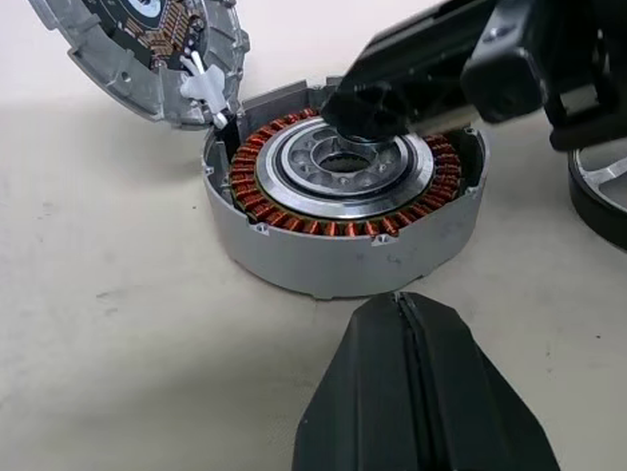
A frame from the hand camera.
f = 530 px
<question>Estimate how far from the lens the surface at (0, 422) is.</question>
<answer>5.4 inches</answer>
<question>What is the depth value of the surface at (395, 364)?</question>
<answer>2.7 inches</answer>
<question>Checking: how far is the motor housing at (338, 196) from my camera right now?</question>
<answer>6.4 inches</answer>
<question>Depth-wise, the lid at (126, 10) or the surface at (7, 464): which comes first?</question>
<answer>the surface at (7, 464)</answer>
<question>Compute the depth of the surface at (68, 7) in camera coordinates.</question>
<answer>5.7 inches</answer>
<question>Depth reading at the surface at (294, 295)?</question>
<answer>6.4 inches</answer>
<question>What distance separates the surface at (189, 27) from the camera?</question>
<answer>7.6 inches</answer>
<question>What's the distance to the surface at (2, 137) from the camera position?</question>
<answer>9.5 inches</answer>
